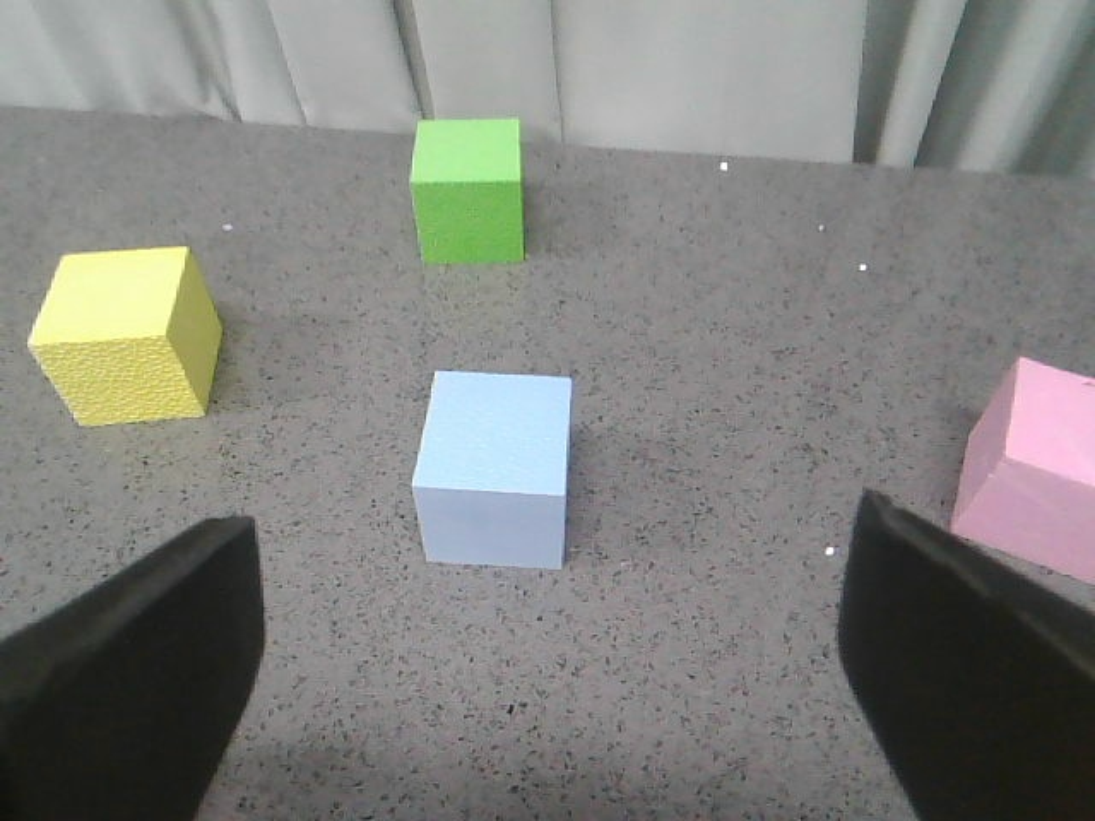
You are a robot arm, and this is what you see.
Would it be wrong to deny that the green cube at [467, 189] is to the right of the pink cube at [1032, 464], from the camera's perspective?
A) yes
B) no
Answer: B) no
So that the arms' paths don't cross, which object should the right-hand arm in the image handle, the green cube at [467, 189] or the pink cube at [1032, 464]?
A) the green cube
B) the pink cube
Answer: B) the pink cube
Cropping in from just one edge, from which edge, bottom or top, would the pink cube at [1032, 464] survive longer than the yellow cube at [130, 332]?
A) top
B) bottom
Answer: A) top
